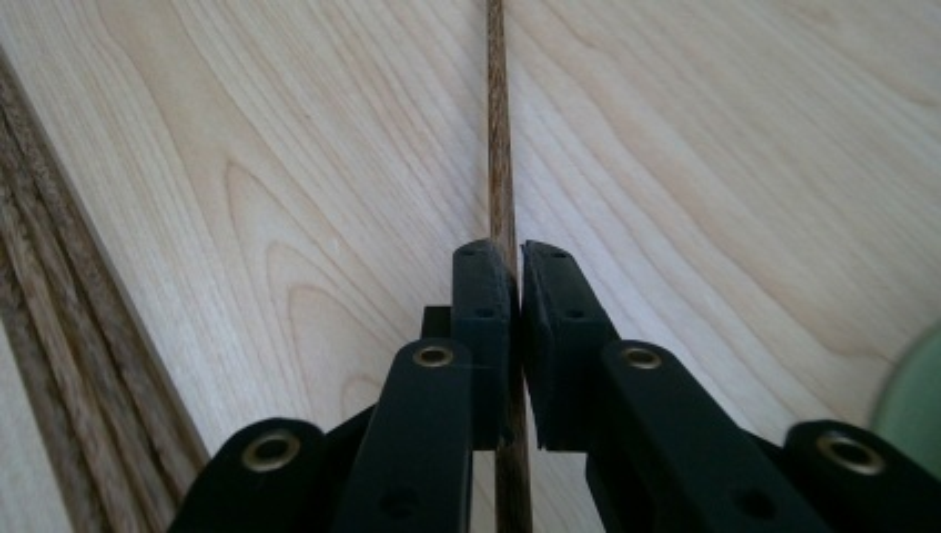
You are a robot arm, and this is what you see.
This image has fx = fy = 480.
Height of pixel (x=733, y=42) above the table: 0.0 centimetres.
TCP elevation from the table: 2.1 centimetres.
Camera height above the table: 12.7 centimetres.
